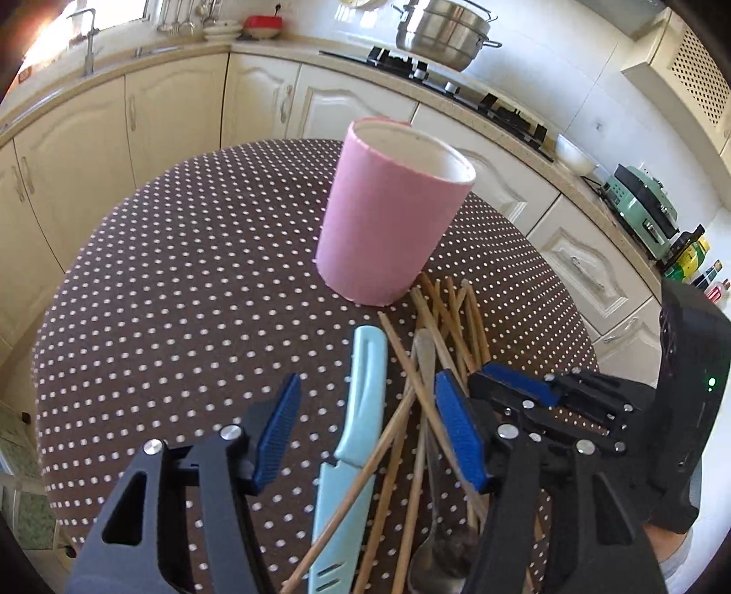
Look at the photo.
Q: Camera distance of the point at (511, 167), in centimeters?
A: About 54.5 cm from the camera.
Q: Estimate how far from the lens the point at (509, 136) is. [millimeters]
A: 498 mm, roughly.
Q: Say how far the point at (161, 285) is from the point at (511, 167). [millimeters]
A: Roughly 696 mm.
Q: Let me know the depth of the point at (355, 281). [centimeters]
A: That's 19.2 cm.
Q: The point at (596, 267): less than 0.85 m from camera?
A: Yep
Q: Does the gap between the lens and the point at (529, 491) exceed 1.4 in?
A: Yep
